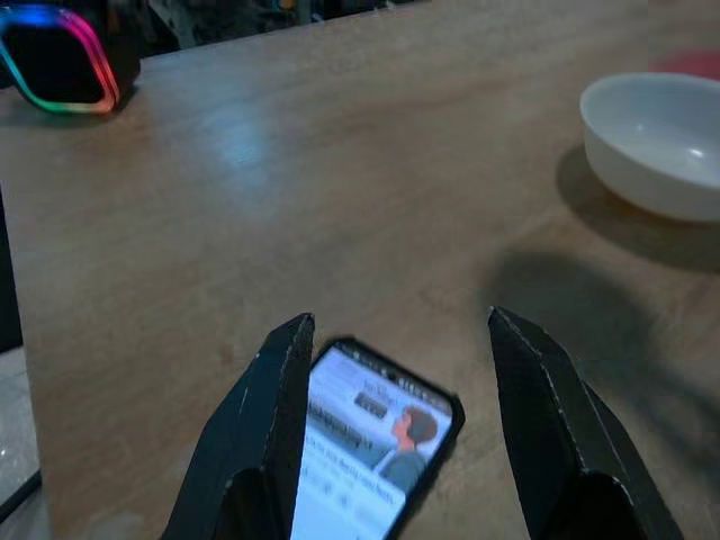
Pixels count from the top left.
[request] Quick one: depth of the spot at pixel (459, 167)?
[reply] Around 0.347 metres
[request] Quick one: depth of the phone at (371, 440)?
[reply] Around 0.198 metres
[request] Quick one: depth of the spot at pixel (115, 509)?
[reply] Around 0.187 metres
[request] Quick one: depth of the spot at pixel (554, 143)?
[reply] Around 0.368 metres
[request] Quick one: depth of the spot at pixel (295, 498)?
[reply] Around 0.083 metres
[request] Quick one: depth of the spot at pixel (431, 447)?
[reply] Around 0.196 metres
